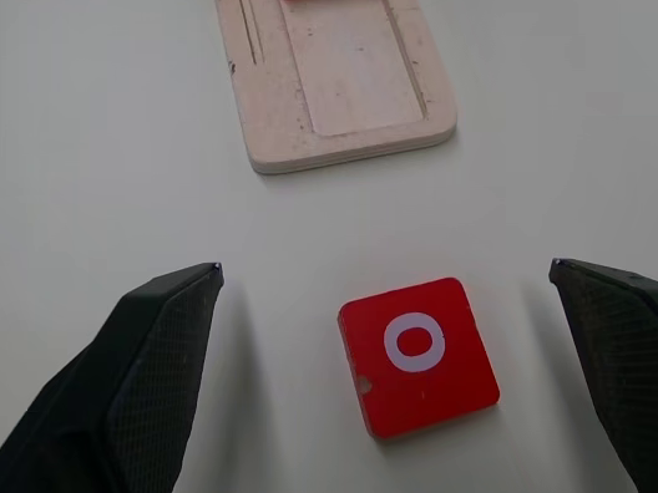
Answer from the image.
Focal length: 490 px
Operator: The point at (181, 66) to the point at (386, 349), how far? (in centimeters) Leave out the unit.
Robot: 10.6
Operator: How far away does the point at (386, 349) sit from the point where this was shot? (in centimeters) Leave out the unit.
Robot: 11.7
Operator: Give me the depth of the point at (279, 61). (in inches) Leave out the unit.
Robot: 5.7
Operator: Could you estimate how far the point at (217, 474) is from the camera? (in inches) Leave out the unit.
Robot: 4.6
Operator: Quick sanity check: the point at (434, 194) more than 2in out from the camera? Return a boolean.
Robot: true
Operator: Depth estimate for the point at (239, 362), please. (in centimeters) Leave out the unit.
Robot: 12.6
